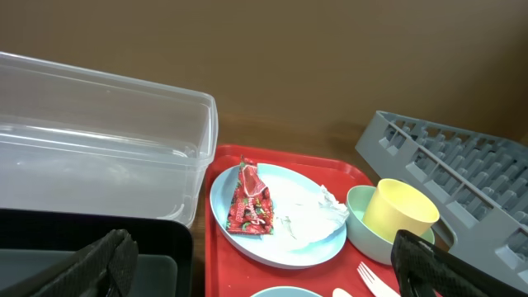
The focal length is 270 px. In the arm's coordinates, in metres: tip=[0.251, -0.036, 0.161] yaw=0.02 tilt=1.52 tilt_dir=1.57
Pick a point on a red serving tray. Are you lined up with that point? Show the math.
Red serving tray: pixel (239, 276)
Spot straight below the gripper: below the picture
Gap right in the picture ≈ 0.022 m
Gap up in the picture ≈ 0.109 m
Picture right, in the arm's axes = (cos(yaw), sin(yaw)) = (cos(0.02), sin(0.02)) = (1.000, 0.020)
Picture up, in the arm's axes = (-sin(yaw), cos(yaw)) = (-0.020, 1.000)
Move = gap right · picture right + gap up · picture up = 0.022 · (1.000, 0.020) + 0.109 · (-0.020, 1.000) = (0.020, 0.109) m
Target = tip + move = (0.251, -0.036) + (0.020, 0.109) = (0.271, 0.073) m
Length of the move = √(0.020² + 0.109²) = 0.111 m
Lined up (within 0.02 m)? 0.111 ≥ 0.02, so no
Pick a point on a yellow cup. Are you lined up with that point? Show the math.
Yellow cup: pixel (397, 214)
Spot straight below the gripper: below the picture
Gap right in the picture ≈ 0.184 m
Gap up in the picture ≈ 0.163 m
Picture right, in the arm's axes = (cos(yaw), sin(yaw)) = (cos(0.02), sin(0.02)) = (1.000, 0.020)
Picture up, in the arm's axes = (-sin(yaw), cos(yaw)) = (-0.020, 1.000)
Move = gap right · picture right + gap up · picture up = 0.184 · (1.000, 0.020) + 0.163 · (-0.020, 1.000) = (0.181, 0.167) m
Target = tip + move = (0.251, -0.036) + (0.181, 0.167) = (0.432, 0.131) m
Length of the move = √(0.181² + 0.167²) = 0.246 m
Lined up (within 0.02 m)? 0.246 ≥ 0.02, so no
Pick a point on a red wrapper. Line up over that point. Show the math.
Red wrapper: pixel (250, 217)
Spot straight below the gripper: below the picture
Gap right in the picture ≈ 0.028 m
Gap up in the picture ≈ 0.185 m
Picture right, in the arm's axes = (cos(yaw), sin(yaw)) = (cos(0.02), sin(0.02)) = (1.000, 0.020)
Picture up, in the arm's axes = (-sin(yaw), cos(yaw)) = (-0.020, 1.000)
Move = gap right · picture right + gap up · picture up = 0.028 · (1.000, 0.020) + 0.185 · (-0.020, 1.000) = (0.024, 0.186) m
Target = tip + move = (0.251, -0.036) + (0.024, 0.186) = (0.275, 0.150) m
Length of the move = √(0.024² + 0.186²) = 0.188 m
Lined up before the move (within 0.02 m)? 0.188 ≥ 0.02, so no
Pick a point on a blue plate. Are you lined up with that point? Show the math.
Blue plate: pixel (283, 180)
Spot straight below the gripper: below the picture
Gap right in the picture ≈ 0.078 m
Gap up in the picture ≈ 0.286 m
Picture right, in the arm's axes = (cos(yaw), sin(yaw)) = (cos(0.02), sin(0.02)) = (1.000, 0.020)
Picture up, in the arm's axes = (-sin(yaw), cos(yaw)) = (-0.020, 1.000)
Move = gap right · picture right + gap up · picture up = 0.078 · (1.000, 0.020) + 0.286 · (-0.020, 1.000) = (0.072, 0.288) m
Target = tip + move = (0.251, -0.036) + (0.072, 0.288) = (0.323, 0.252) m
Length of the move = √(0.072² + 0.288²) = 0.297 m
Lined up (within 0.02 m)? 0.297 ≥ 0.02, so no
